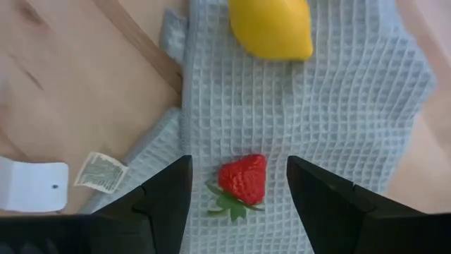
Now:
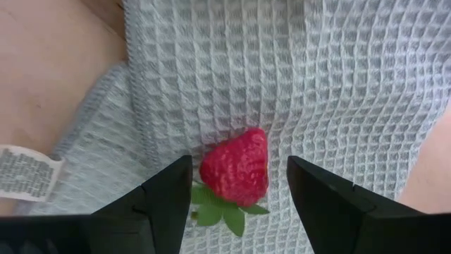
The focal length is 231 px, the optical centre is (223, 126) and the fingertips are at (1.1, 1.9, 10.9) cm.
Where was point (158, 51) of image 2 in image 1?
[200, 103]
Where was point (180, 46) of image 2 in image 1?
[213, 101]
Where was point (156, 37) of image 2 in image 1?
[199, 95]
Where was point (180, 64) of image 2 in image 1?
[212, 111]
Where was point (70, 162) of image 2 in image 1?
[132, 169]
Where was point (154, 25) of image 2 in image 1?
[199, 88]
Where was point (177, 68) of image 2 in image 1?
[210, 113]
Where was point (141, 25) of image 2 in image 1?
[192, 87]
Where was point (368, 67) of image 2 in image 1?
[338, 120]
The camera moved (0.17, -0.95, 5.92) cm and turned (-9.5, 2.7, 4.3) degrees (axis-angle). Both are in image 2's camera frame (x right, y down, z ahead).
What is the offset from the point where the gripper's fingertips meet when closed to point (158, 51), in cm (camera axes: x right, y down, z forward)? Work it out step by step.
In image 1: (200, 103)
Lens distortion: small
Corrected for the turn = (200, 103) rotated by (9.5, -2.7, -4.3) degrees = (185, 65)
Disparity in x = 185 - 158 = 27 px
Pixels from centre = 185 - 223 = -38 px
Depth = (focal length · move right - pixels from centre · move ahead) / disparity = (231 · 0.17 - (-38) · 5.92) / 27 = (39.27 - (-224.96)) / 27 = 264.23 / 27 = 9.8 cm
Right of the camera = (x - centre x) · depth / focal length = (158 - 223) · 9.8 / 231 = -2.8 cm
Down from the camera = (y - centre y) · depth / focal length = (51 - 126) · 9.8 / 231 = -3.2 cm
Offset = (right, down, depth) - fingertips = (-2.8, -3.2, 9.8) - (1.1, 1.9, 10.9) = (-3.9, -5.1, -1.1) cm
Would the fingertips close on that exact spot? no
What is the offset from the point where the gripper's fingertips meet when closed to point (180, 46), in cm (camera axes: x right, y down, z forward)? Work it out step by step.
In image 1: (213, 101)
Lens distortion: small
Corrected for the turn = (213, 101) rotated by (9.5, -2.7, -4.3) degrees = (198, 62)
Disparity in x = 198 - 180 = 18 px
Pixels from centre = 198 - 223 = -25 px
Depth = (focal length · move right - pixels from centre · move ahead) / disparity = (231 · 0.17 - (-25) · 5.92) / 18 = (39.27 - (-148)) / 18 = 187.27 / 18 = 10.4 cm
Right of the camera = (x - centre x) · depth / focal length = (180 - 223) · 10.4 / 231 = -1.9 cm
Down from the camera = (y - centre y) · depth / focal length = (46 - 126) · 10.4 / 231 = -3.6 cm
Offset = (right, down, depth) - fingertips = (-1.9, -3.6, 10.4) - (1.1, 1.9, 10.9) = (-3.0, -5.5, -0.5) cm
Would the fingertips close on that exact spot? no
